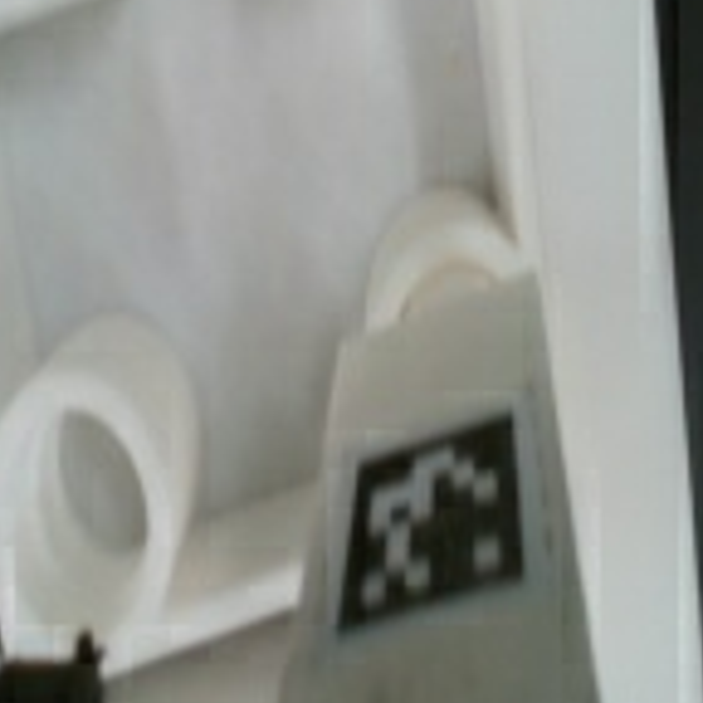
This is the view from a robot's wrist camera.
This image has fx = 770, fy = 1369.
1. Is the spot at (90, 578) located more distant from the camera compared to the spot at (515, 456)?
yes
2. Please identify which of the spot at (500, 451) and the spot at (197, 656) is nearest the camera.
Pretty sure it's the spot at (500, 451).
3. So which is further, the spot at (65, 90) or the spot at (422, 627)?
The spot at (65, 90), I'd say.
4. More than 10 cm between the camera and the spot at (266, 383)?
yes
